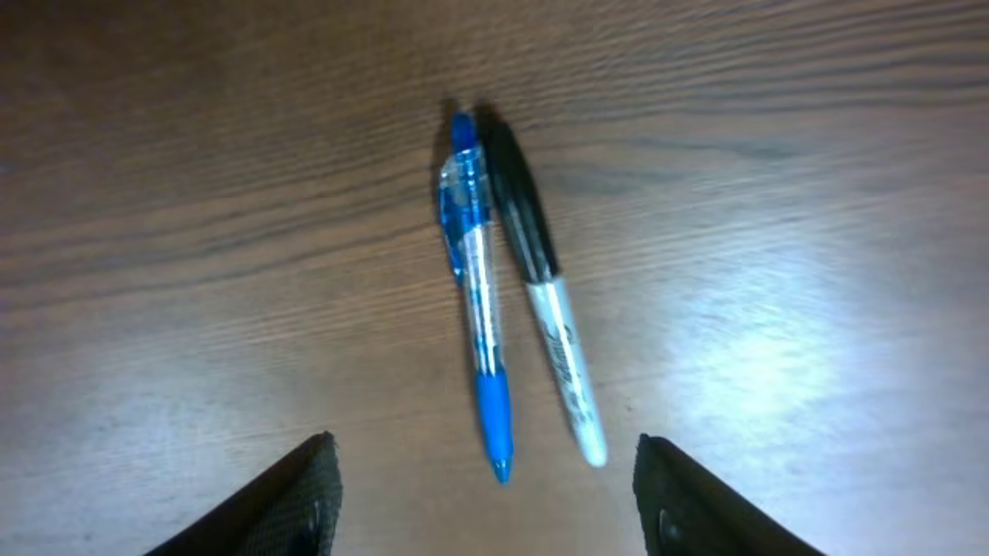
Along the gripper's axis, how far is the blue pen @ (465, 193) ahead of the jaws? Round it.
~8 cm
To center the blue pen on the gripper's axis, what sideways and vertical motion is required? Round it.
1 cm left; 3 cm up
